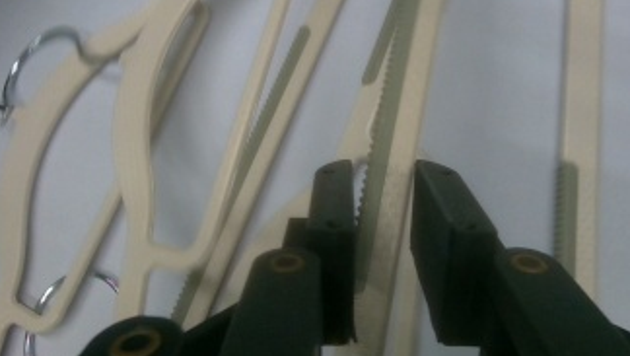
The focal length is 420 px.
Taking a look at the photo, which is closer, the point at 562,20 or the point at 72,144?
the point at 562,20

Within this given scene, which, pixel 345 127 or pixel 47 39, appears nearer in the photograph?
pixel 345 127

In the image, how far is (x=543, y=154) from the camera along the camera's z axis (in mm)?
141

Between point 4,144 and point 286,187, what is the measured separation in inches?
5.45

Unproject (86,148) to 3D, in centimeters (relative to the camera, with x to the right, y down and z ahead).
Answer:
(-9.9, -1.3, 19.0)

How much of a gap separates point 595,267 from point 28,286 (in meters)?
0.212

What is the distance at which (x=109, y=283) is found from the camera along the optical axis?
0.170m

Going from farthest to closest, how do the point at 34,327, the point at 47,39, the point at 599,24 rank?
the point at 47,39 > the point at 34,327 > the point at 599,24

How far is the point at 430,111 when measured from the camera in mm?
155

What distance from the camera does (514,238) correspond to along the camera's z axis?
0.137 m

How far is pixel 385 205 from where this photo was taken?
0.108 meters

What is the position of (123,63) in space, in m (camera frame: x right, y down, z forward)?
(-0.086, -0.052, 0.194)

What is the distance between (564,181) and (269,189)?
0.105 meters

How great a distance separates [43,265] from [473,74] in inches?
7.38

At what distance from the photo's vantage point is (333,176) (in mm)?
100

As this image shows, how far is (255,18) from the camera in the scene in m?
0.186

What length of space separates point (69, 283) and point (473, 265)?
16.5cm

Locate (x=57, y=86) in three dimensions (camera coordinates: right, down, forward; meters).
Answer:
(-0.120, -0.043, 0.203)

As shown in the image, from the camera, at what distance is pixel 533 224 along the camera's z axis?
137 millimetres

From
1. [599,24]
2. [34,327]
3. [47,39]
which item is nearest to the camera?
[599,24]

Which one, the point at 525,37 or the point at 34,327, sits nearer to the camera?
the point at 525,37

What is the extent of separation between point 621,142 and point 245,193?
0.433 feet

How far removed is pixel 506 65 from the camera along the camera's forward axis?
0.152 metres
